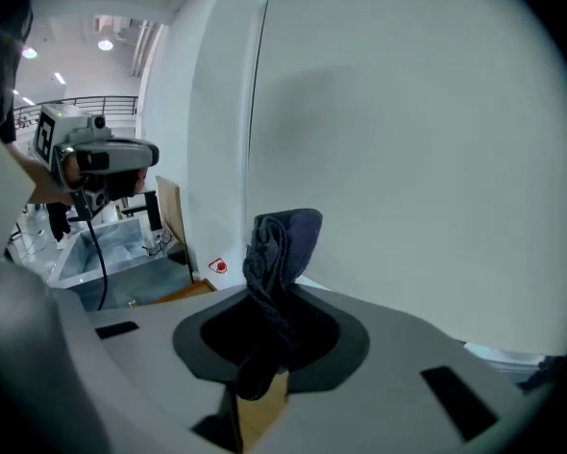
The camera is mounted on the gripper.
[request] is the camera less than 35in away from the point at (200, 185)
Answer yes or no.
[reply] yes
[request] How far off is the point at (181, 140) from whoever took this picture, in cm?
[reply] It's about 37cm away.
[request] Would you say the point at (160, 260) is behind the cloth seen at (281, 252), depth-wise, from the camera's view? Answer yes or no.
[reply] yes
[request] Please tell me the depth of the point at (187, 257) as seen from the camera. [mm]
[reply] The depth is 492mm.
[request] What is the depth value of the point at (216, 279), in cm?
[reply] Roughly 55cm from the viewpoint.
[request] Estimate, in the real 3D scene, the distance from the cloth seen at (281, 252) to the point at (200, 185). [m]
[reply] That's roughly 0.46m.
